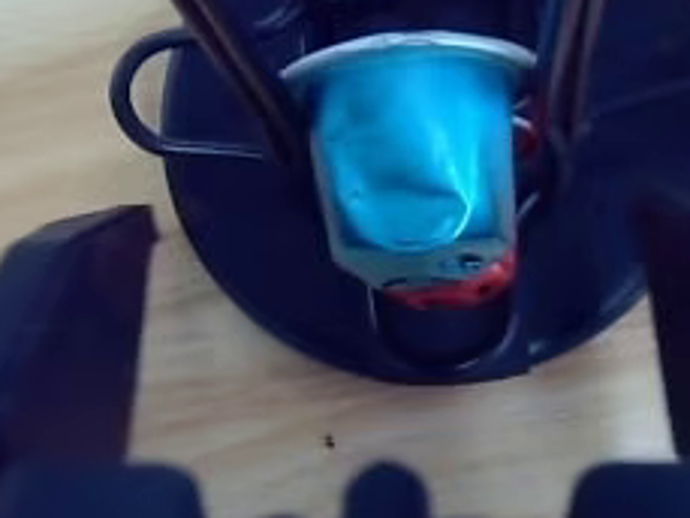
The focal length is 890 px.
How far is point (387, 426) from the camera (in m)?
0.17
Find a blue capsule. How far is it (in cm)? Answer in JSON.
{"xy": [417, 164], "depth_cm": 10.7}
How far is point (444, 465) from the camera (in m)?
0.17
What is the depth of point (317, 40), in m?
0.17
